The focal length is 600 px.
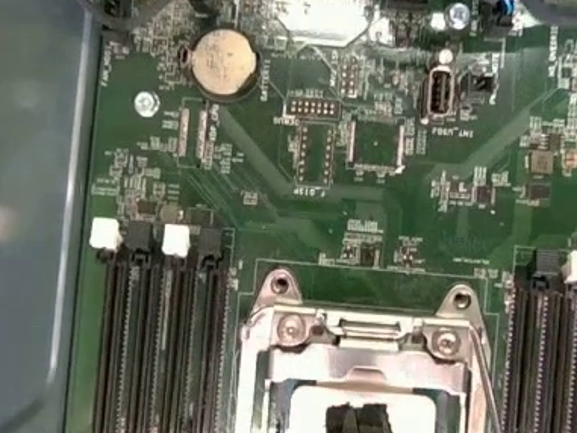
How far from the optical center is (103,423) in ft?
0.622

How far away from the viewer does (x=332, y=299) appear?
0.611 feet

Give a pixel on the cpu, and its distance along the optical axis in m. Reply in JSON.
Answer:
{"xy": [300, 432], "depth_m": 0.179}

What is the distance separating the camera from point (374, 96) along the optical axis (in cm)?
18.4

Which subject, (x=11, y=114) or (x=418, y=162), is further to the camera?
(x=418, y=162)

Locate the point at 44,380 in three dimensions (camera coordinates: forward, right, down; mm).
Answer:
(180, -70, 47)

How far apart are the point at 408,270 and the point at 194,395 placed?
0.076 meters

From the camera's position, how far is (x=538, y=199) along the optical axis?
0.181 metres

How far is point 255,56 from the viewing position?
18.0 cm

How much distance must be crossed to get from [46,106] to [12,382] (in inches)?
2.89

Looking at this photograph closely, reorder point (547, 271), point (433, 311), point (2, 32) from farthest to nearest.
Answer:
point (433, 311)
point (547, 271)
point (2, 32)

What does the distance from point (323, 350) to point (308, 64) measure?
8.7cm

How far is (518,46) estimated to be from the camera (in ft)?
0.594

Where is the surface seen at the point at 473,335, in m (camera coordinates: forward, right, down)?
(0.179, 0.055, 0.035)

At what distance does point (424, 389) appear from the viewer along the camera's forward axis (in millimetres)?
179

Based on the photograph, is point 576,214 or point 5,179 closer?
point 5,179

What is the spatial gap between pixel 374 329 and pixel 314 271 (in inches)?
0.99

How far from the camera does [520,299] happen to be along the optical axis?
180 mm
